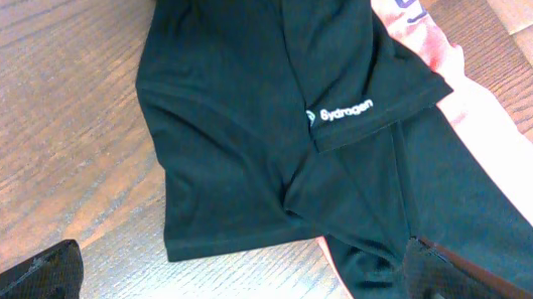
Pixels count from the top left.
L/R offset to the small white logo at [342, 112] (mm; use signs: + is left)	-93
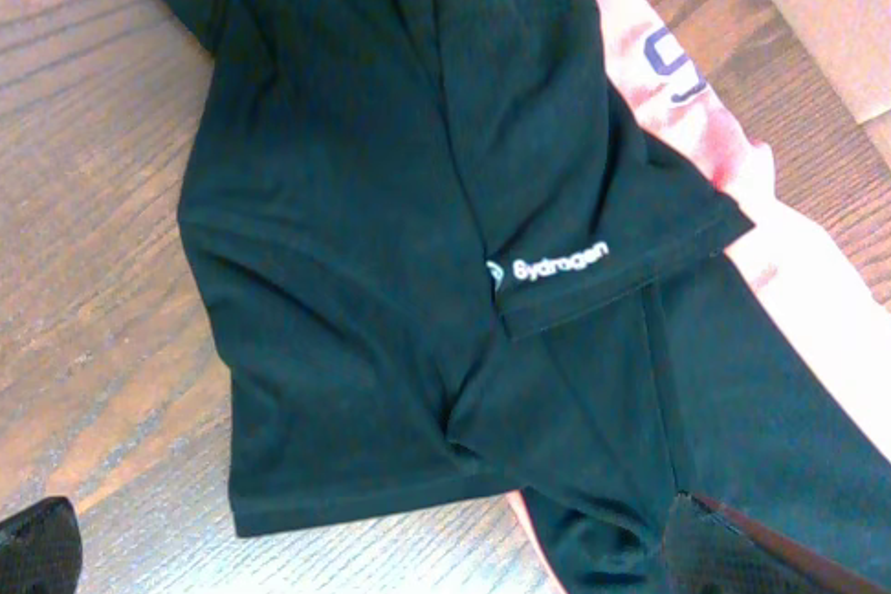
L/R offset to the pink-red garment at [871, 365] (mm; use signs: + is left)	-284
